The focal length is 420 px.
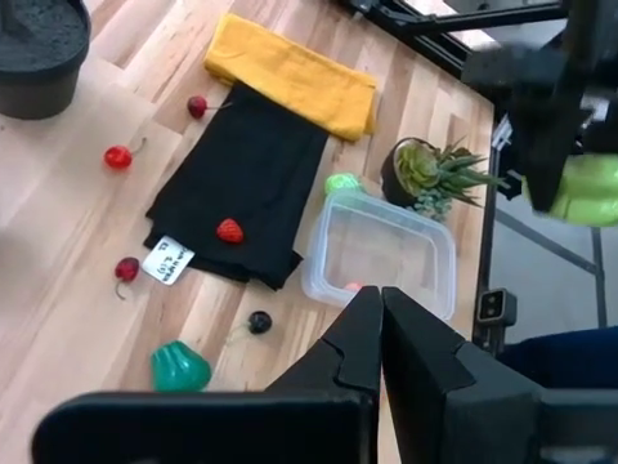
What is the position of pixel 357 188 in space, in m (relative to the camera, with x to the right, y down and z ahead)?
(0.062, -0.055, 0.527)

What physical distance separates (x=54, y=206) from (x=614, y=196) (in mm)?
476

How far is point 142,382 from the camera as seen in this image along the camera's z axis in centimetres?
39.9

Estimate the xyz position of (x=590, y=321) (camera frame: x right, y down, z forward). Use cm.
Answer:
(140.0, 44.6, 193.4)

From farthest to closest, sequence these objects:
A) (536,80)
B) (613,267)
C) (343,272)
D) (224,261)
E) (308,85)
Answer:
(613,267), (308,85), (343,272), (224,261), (536,80)

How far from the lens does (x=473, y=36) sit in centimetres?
83.5

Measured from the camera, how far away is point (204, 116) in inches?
20.59

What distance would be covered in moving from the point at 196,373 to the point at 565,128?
34.9cm

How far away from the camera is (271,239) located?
47.9 centimetres

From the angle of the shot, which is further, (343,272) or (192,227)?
(343,272)

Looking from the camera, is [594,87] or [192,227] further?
[192,227]

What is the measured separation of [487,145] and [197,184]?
524 millimetres

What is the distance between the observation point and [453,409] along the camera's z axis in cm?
5.3

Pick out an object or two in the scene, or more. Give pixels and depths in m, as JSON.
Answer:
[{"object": "black cloth", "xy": [243, 181], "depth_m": 0.504}]

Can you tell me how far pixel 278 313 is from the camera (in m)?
0.472

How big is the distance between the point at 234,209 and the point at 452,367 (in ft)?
1.442

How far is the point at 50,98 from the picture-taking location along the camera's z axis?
1.367 ft

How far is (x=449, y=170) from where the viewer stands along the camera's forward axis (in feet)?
1.743
